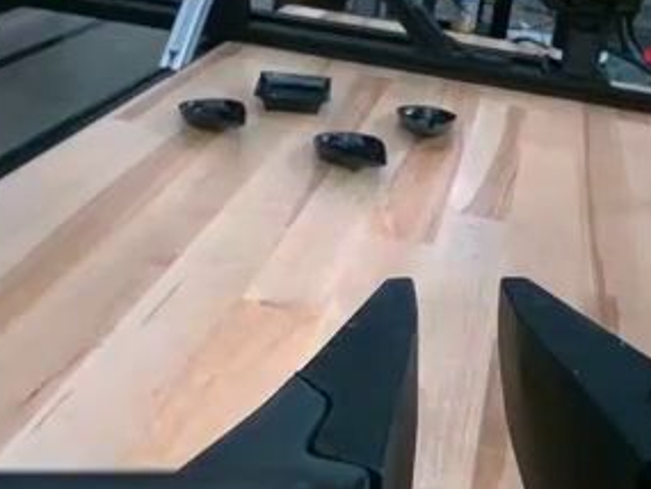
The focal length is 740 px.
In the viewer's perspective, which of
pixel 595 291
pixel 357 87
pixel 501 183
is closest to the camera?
pixel 595 291

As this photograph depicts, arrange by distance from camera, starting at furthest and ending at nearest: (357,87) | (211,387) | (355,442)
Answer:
(357,87), (211,387), (355,442)

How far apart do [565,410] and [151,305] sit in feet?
1.074

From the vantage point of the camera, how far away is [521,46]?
76.5 cm

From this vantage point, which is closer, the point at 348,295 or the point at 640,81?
the point at 348,295

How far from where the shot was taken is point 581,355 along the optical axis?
78 mm

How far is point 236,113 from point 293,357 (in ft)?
0.922

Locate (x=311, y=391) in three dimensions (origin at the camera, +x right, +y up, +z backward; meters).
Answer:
(-0.001, -0.014, -0.072)

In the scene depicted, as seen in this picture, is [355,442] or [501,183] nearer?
[355,442]

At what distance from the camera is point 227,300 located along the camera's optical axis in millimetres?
392

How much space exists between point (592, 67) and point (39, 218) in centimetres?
51.6

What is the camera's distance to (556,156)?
58.4 cm

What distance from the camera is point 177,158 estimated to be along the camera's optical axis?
530mm

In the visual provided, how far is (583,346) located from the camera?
0.080 m

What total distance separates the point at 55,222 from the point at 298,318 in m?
0.162

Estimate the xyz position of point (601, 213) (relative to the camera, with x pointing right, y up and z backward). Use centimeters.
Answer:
(19.5, 2.1, -50.7)

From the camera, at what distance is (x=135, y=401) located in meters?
0.328

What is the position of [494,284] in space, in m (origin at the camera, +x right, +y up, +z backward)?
(0.097, -0.023, -0.421)

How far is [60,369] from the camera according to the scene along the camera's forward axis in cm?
34.2

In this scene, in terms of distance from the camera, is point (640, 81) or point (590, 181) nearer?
point (590, 181)

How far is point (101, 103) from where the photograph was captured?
0.612 m

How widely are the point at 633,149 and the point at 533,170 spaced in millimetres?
117

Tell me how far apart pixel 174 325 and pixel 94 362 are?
1.62 inches
